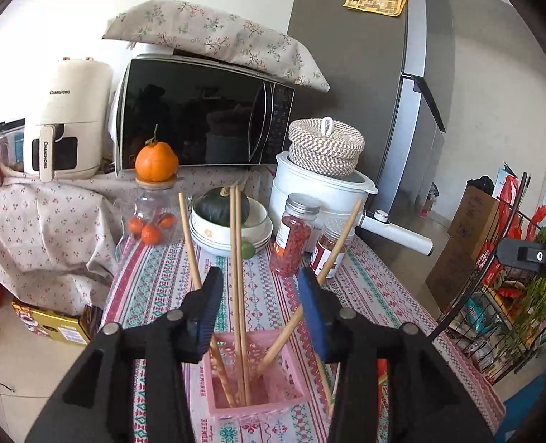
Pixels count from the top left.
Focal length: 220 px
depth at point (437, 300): 874 mm
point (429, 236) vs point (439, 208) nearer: Point (429, 236)
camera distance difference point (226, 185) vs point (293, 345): 338 mm
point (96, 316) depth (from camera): 410 mm
